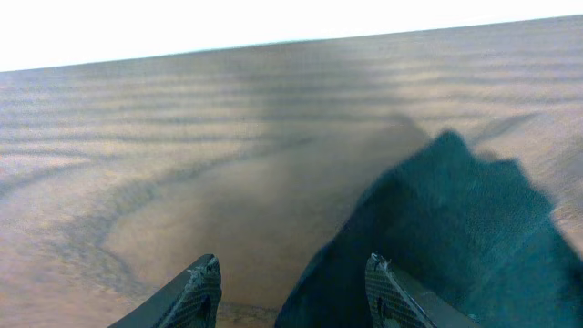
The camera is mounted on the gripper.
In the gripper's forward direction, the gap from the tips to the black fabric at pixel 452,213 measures 29 mm.
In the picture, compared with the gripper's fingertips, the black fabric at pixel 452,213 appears higher.
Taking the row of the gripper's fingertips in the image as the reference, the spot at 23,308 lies below it.
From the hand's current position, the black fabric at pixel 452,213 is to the right.
